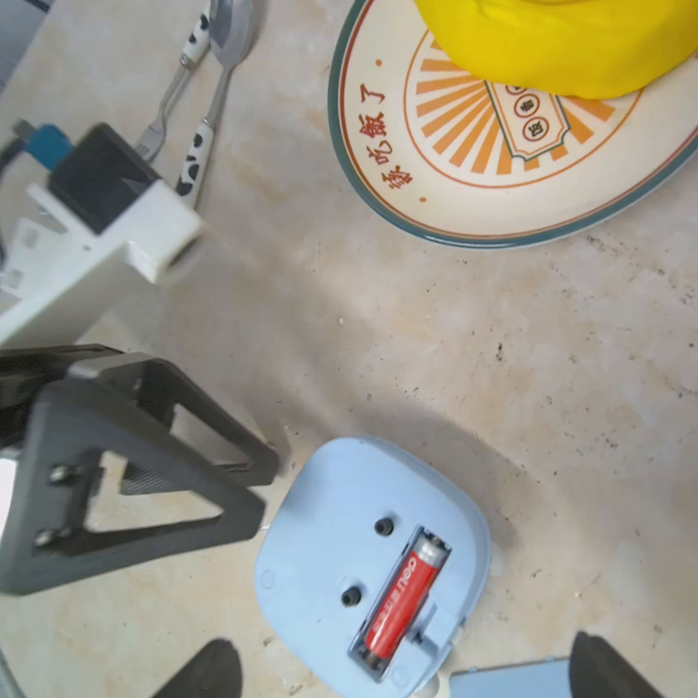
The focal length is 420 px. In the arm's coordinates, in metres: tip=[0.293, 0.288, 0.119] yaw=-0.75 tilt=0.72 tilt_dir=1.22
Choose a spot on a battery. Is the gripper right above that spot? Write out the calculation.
Battery: at (405, 601)
Where the gripper would land: (470, 582)
Gap right in the image ≈ -0.026 m
Gap up in the image ≈ -0.008 m
Image right, in the arm's axes = (cos(yaw), sin(yaw)) = (cos(-0.75), sin(-0.75)) = (0.732, -0.682)
Image up, in the arm's axes = (-sin(yaw), cos(yaw)) = (0.682, 0.732)
Move = gap right × image right + gap up × image up = -0.026 × (0.732, -0.682) + (-0.008) × (0.682, 0.732) = (-0.024, 0.012) m
Target = tip + move = (0.293, 0.288) + (-0.024, 0.012) = (0.269, 0.300) m
Length of the move = √((-0.024)² + 0.012²) = 0.027 m
Lined up (within 0.02 m)? 0.027 ≥ 0.02, so no
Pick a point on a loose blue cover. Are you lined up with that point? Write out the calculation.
Loose blue cover: at (512, 694)
Where the gripper would land: (470, 582)
Gap right in the image ≈ 0.010 m
Gap up in the image ≈ -0.048 m
Image right, in the arm's axes = (cos(yaw), sin(yaw)) = (cos(-0.75), sin(-0.75)) = (0.732, -0.682)
Image up, in the arm's axes = (-sin(yaw), cos(yaw)) = (0.682, 0.732)
Move = gap right × image right + gap up × image up = 0.010 × (0.732, -0.682) + (-0.048) × (0.682, 0.732) = (-0.025, -0.042) m
Target = tip + move = (0.293, 0.288) + (-0.025, -0.042) = (0.268, 0.246) m
Length of the move = √((-0.025)² + (-0.042)²) = 0.049 m
Lined up (within 0.02 m)? 0.049 ≥ 0.02, so no
